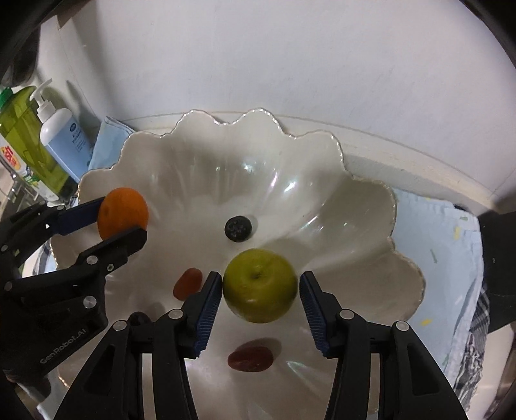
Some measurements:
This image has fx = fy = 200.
Horizontal direction for moving the orange seen at 124,209 to the green apple? (left/right)
[A] right [B] left
[A] right
Does the green apple come in wider than 10 cm?
[A] No [B] Yes
[A] No
Up or down: where is the green apple in the image relative to the orange seen at 124,209?
[A] up [B] down
[B] down
